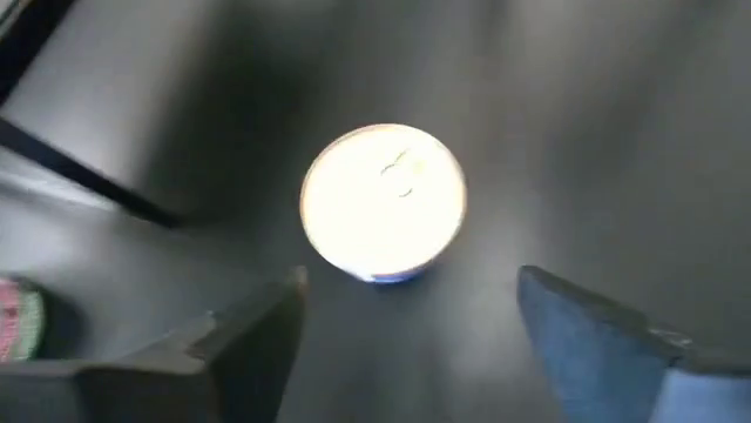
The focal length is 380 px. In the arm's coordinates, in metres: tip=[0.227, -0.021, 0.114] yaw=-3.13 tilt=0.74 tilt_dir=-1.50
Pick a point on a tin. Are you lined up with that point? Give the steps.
Tin: at (384, 203)
Where the gripper would land if it went straight down: (409, 326)
Error right in the image ≈ -0.012 m
Error up in the image ≈ 0.058 m
Image right, in the arm's axes = (cos(yaw), sin(yaw)) = (cos(-3.13), sin(-3.13)) = (-1.000, -0.012)
Image up, in the arm's axes = (-sin(yaw), cos(yaw)) = (0.012, -1.000)
Move = error right × image right + error up × image up = -0.012 × (-1.000, -0.012) + 0.058 × (0.012, -1.000) = (0.013, -0.058) m
New position = tip + move = (0.227, -0.021) + (0.013, -0.058) = (0.240, -0.079) m
Length of the move = √(0.013² + (-0.058)²) = 0.059 m
Lined up (within 0.02 m)? 0.059 ≥ 0.02, so no
